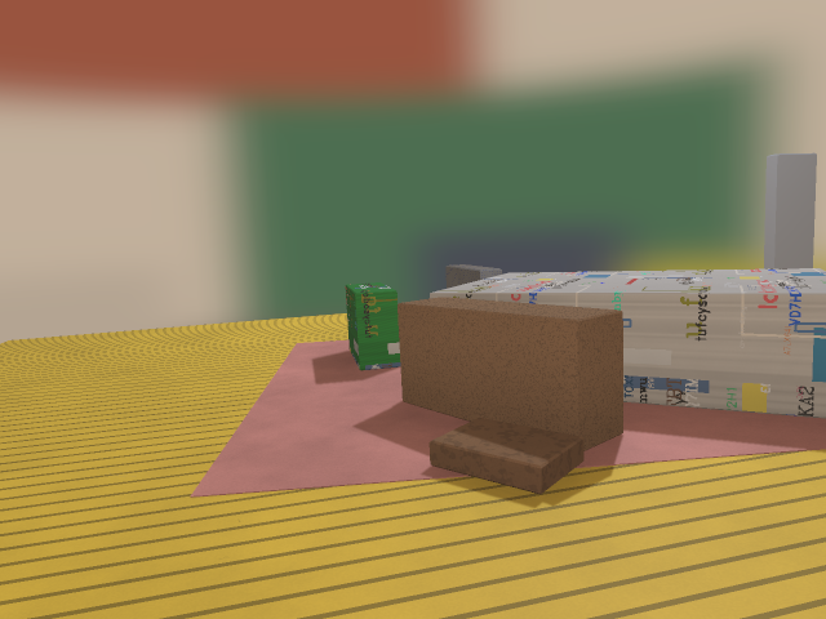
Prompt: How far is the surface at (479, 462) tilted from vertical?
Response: 0 deg

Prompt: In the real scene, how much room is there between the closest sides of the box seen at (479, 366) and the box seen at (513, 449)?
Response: 0.3 inches

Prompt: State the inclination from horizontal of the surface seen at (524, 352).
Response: 90 deg

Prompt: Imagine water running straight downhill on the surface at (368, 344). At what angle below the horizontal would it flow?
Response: 90 deg

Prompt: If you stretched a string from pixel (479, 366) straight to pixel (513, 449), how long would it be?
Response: 2.6 inches

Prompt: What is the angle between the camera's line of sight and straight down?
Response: 83 deg

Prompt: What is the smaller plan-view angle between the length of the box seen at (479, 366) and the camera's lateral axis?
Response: 50 deg

